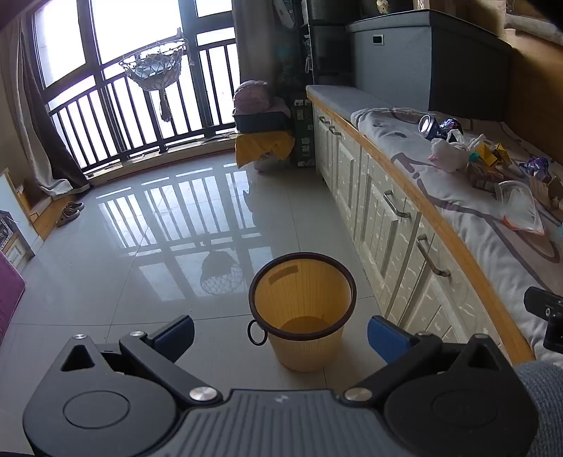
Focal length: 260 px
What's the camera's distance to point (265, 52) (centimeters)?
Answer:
136.6 centimeters.
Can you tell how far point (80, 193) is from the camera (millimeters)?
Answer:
1839 millimeters.
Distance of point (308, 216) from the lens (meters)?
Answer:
1.209 meters.
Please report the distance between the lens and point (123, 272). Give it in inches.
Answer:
42.0 inches.
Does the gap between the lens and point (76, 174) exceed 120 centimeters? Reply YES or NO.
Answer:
YES.
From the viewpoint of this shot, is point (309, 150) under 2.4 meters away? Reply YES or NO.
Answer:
YES.
